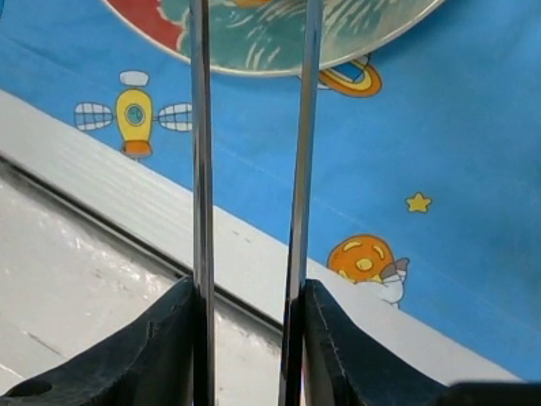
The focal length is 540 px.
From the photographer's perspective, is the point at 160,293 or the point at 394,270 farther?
the point at 160,293

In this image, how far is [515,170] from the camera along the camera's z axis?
25.9cm

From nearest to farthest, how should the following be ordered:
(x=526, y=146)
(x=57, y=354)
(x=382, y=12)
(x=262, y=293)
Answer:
(x=382, y=12), (x=526, y=146), (x=262, y=293), (x=57, y=354)

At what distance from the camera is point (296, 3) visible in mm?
249

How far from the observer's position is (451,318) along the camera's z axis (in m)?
0.284

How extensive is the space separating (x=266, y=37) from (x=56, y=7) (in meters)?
0.121

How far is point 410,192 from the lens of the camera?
0.891ft

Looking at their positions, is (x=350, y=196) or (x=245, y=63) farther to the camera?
(x=350, y=196)

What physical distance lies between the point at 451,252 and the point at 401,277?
2.9cm

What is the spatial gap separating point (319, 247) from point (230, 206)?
0.053 m

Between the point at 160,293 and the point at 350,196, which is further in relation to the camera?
the point at 160,293

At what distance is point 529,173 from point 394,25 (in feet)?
0.323

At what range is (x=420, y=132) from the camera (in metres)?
0.263

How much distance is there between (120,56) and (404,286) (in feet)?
0.637

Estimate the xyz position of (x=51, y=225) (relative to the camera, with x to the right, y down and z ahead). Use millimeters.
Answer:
(-131, 14, 317)

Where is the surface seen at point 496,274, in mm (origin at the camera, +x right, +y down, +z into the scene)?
(116, 37, 273)

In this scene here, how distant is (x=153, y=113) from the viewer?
0.290 metres

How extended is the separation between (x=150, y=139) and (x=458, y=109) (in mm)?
160

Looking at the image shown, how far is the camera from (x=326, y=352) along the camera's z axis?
91 millimetres

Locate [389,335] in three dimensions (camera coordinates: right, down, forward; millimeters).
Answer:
(66, 74, 294)

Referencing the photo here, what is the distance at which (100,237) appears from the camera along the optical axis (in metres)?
0.314

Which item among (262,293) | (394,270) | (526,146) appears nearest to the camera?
(526,146)

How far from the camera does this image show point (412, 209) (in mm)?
273
